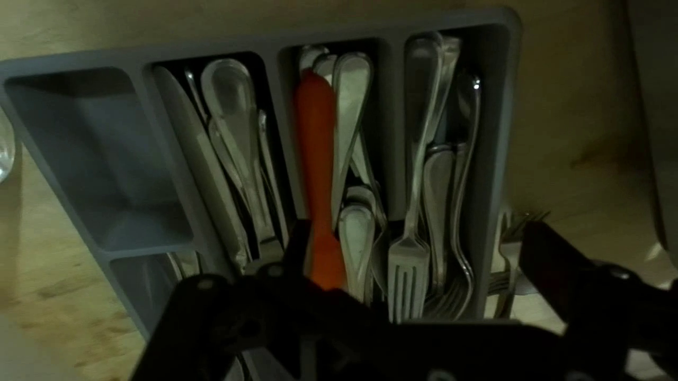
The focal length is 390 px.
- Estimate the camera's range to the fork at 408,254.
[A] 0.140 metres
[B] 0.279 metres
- [B] 0.279 metres
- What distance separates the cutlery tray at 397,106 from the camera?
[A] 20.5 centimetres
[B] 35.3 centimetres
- [A] 20.5 centimetres
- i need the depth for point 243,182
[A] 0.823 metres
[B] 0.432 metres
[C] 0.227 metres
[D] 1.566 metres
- [C] 0.227 metres
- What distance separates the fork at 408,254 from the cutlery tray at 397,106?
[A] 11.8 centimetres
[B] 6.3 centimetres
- [A] 11.8 centimetres
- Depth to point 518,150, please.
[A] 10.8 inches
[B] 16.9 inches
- [A] 10.8 inches
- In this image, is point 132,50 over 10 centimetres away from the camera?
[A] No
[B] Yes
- [B] Yes
